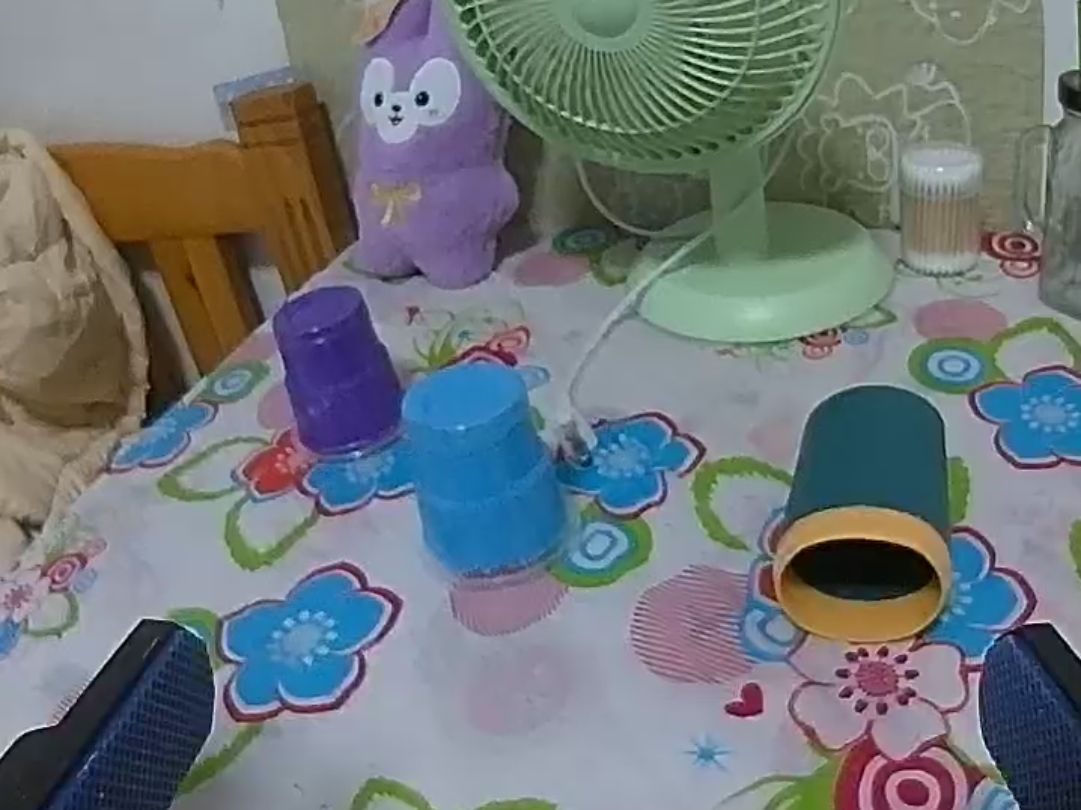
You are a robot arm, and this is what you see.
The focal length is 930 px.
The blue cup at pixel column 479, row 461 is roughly 5.8cm across.
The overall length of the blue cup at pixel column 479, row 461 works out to 9.3cm.
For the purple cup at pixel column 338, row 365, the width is 5.8cm.
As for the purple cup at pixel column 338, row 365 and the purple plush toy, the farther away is the purple plush toy.
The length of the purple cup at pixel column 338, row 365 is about 9.3cm.
